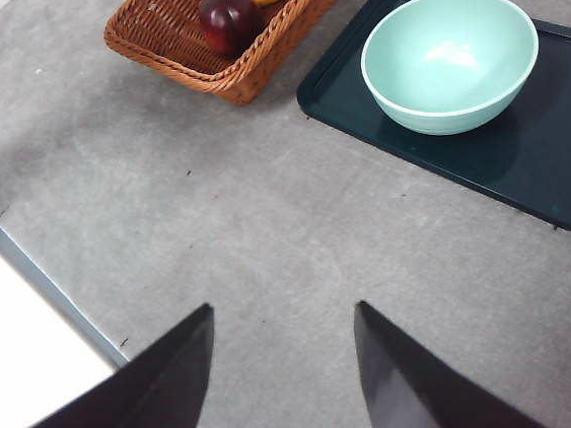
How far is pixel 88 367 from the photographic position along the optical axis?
36.7 cm

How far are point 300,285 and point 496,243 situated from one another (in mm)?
141

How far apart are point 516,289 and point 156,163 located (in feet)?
1.072

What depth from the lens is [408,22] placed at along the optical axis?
0.373 metres

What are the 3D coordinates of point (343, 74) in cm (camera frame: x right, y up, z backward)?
(5.4, 13.0, -42.5)

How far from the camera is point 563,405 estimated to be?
10.52 inches

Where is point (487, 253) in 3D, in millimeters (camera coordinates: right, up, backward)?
(139, -27, -318)

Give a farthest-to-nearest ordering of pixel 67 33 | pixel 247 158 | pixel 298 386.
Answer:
pixel 67 33 > pixel 247 158 > pixel 298 386

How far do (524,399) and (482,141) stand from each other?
0.184 metres

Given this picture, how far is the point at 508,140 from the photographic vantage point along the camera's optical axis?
0.348 meters

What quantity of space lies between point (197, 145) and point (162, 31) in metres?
0.153

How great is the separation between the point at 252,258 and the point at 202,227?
0.058 metres

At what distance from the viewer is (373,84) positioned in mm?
347

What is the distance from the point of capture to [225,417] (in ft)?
1.048

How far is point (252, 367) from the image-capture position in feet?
1.079

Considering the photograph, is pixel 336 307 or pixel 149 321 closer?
pixel 336 307

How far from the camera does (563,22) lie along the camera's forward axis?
385 millimetres

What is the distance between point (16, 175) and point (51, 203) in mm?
72

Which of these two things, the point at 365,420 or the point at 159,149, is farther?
the point at 159,149

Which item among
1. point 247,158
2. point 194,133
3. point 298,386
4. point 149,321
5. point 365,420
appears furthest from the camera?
point 194,133

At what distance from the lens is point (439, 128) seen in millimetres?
331

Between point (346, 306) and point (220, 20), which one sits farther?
point (220, 20)

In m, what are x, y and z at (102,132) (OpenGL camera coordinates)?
(-0.195, 0.087, -0.488)
